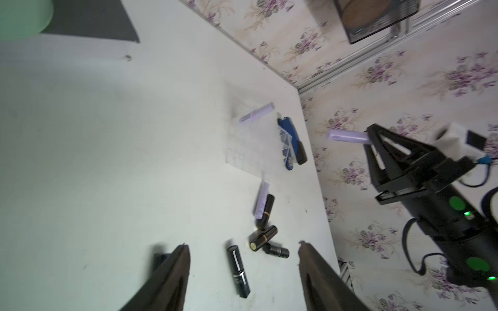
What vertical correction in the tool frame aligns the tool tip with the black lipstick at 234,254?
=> Moving 18.6 cm down aligns it.
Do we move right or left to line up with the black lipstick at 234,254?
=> Left, I think.
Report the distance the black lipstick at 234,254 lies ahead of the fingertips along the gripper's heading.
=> About 12.7 cm along the axis.
